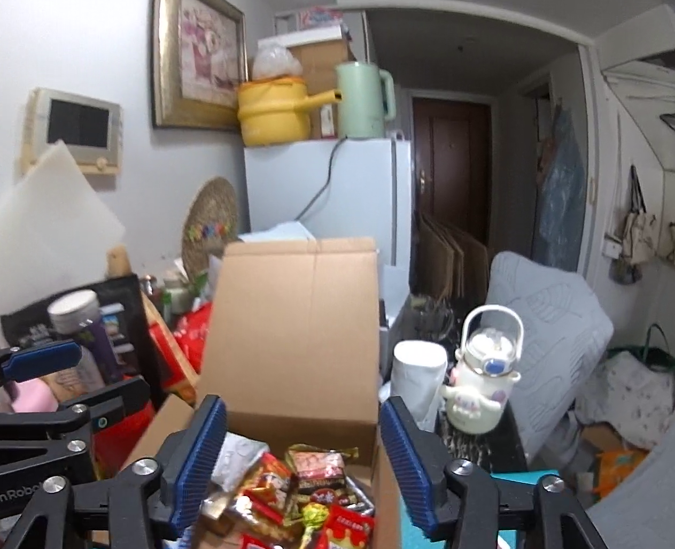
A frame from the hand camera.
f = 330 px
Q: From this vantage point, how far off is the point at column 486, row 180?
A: 343.3 centimetres.
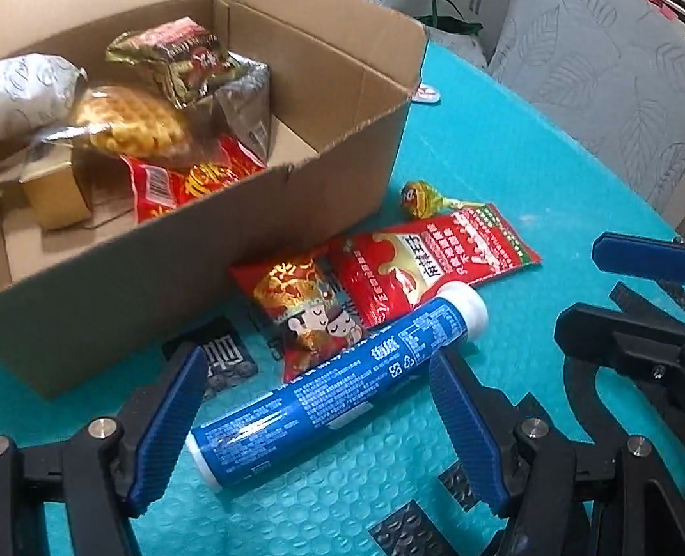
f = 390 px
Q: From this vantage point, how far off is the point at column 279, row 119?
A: 29.3 centimetres.
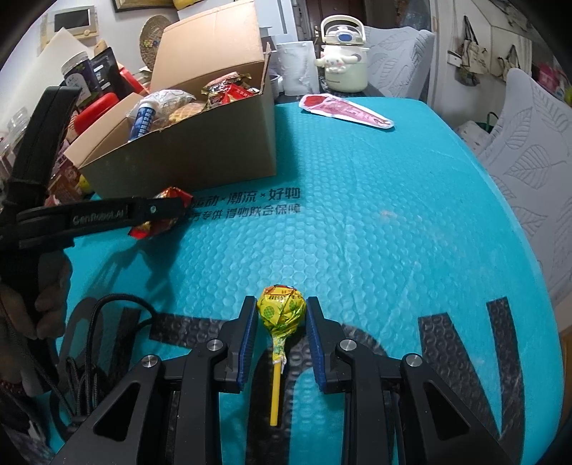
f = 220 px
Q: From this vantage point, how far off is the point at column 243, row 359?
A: 7.4 centimetres.
